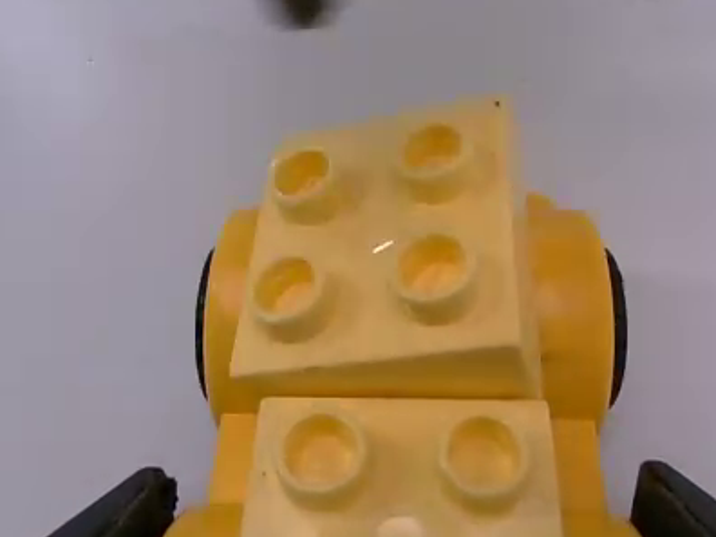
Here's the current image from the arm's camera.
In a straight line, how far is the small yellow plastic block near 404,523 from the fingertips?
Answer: 2.4 cm
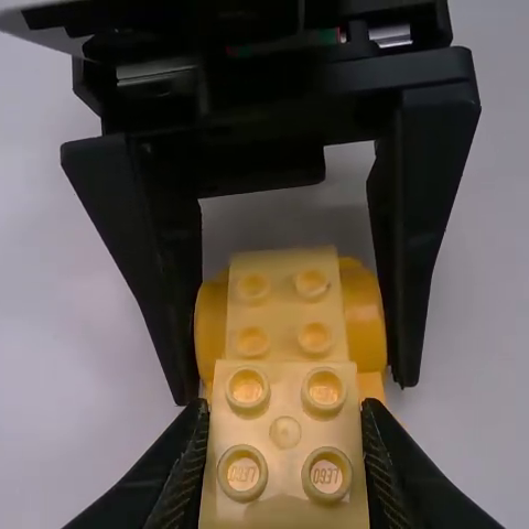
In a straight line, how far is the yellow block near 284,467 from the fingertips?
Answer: 1.1 cm
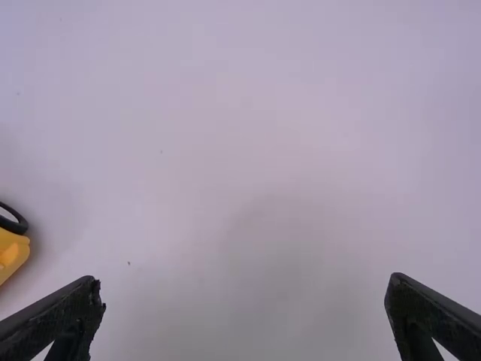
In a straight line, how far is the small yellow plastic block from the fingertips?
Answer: 10.9 cm
